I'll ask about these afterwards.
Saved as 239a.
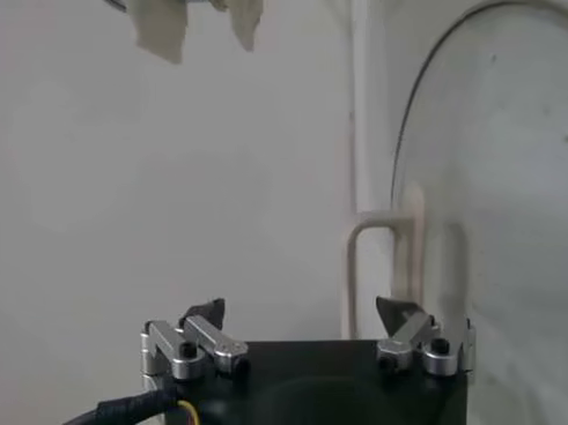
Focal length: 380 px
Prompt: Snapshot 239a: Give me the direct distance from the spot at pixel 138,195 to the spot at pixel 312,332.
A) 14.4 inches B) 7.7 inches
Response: A) 14.4 inches

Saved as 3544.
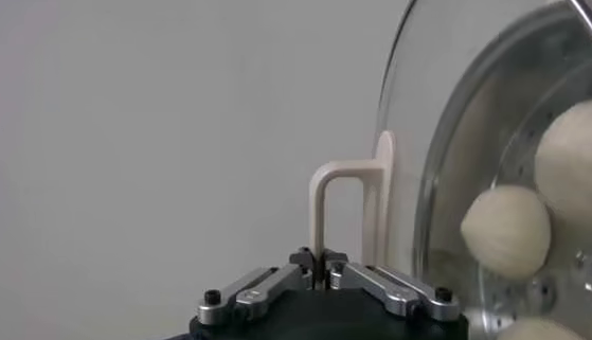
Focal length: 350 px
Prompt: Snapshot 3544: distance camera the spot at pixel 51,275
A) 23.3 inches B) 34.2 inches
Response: A) 23.3 inches

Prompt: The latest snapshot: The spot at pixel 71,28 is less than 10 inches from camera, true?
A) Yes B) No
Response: B) No

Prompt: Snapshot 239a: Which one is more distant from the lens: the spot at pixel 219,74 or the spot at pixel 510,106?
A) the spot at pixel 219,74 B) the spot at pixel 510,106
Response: A) the spot at pixel 219,74

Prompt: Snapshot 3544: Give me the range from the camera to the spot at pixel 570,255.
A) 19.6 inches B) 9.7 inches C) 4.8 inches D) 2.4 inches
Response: B) 9.7 inches

